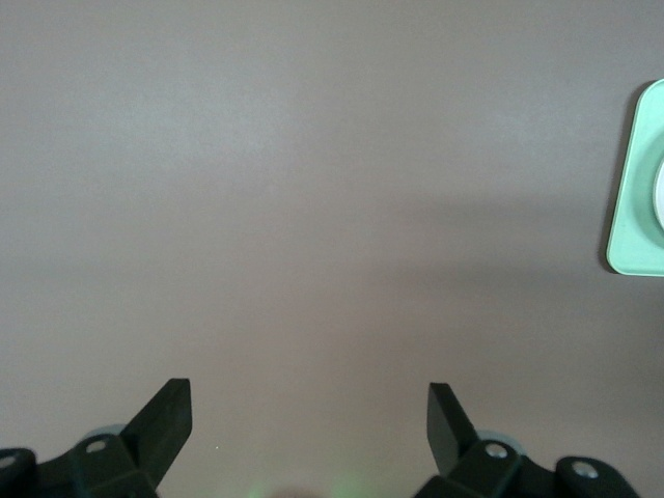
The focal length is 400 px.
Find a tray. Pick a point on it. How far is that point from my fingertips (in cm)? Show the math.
Where the fingertips would meet: pixel (310, 405), depth ≈ 16.4 cm
Tray: pixel (635, 251), depth ≈ 57.1 cm
Ahead = object depth − fingertip depth = 57.1 − 16.4 = 40.7 cm
Right of the fingertips ≈ 44.1 cm
Down from the fingertips ≈ -6.5 cm
Distance = √(ahead² + right² + down²) = √(40.7² + 44.1² + (-6.5)²) = 60.4 cm
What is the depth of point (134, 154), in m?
0.55
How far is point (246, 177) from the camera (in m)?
0.56
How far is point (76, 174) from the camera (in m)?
0.56
